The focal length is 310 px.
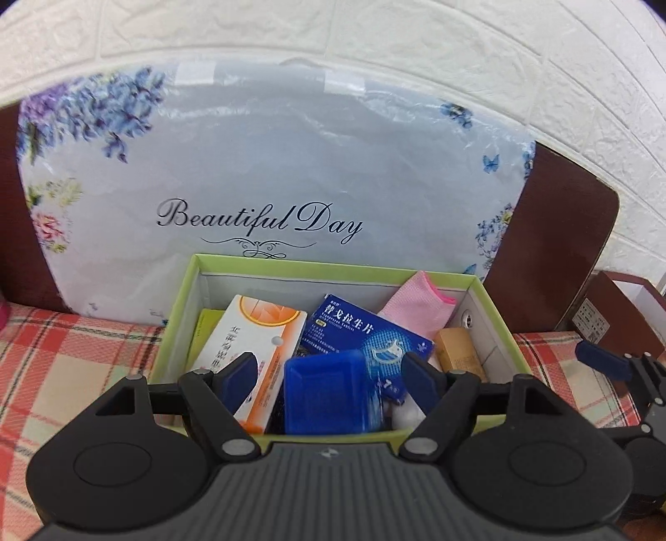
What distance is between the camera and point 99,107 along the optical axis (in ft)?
0.526

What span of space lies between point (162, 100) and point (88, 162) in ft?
0.279

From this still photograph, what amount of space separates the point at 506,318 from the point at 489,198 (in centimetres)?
19.0

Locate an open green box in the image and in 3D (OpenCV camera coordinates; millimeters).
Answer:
(177,316), at (-109, 26, 204)

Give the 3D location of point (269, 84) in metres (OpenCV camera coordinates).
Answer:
(-0.041, -0.136, 0.179)

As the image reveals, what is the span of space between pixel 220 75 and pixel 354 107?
99 mm

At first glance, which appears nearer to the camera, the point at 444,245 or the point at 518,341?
the point at 444,245

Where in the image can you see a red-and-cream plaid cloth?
[63,375]

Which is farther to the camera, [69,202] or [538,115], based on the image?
[538,115]

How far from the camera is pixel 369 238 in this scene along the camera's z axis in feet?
0.869

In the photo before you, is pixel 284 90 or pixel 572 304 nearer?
pixel 284 90

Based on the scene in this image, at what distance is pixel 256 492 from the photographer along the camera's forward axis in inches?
1.86

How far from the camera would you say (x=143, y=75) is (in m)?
0.158

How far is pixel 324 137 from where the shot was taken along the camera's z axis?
208mm

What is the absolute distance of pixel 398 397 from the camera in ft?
0.697

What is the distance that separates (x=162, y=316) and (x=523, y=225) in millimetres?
397

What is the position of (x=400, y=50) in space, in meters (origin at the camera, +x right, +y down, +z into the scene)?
(0.056, -0.181, 0.188)

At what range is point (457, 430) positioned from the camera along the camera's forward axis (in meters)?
0.067

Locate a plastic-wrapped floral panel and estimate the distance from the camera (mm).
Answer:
[291,167], 219 mm

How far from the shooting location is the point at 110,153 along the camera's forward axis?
7.29 inches
